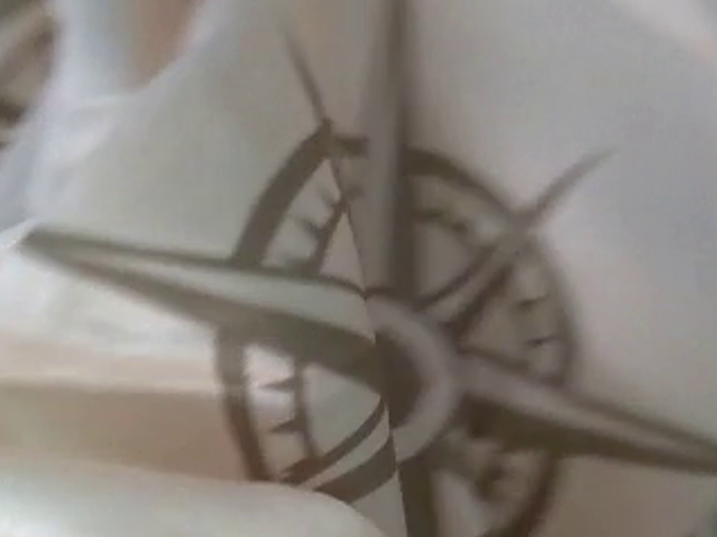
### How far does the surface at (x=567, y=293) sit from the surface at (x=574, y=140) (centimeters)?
2.1

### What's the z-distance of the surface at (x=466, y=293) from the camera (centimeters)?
12.6

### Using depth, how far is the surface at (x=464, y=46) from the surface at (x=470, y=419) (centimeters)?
5.4

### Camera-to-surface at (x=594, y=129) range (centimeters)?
11.9

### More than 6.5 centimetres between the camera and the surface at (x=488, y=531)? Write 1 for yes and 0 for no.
1

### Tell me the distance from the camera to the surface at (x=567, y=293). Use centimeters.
11.9

